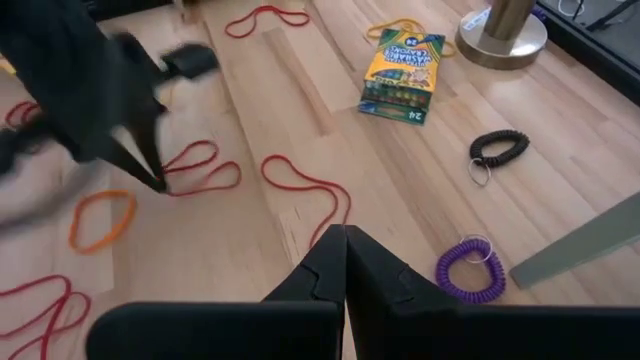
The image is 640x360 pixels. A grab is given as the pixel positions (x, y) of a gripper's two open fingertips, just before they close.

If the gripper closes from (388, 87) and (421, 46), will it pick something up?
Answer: No

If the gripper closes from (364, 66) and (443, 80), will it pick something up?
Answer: Yes

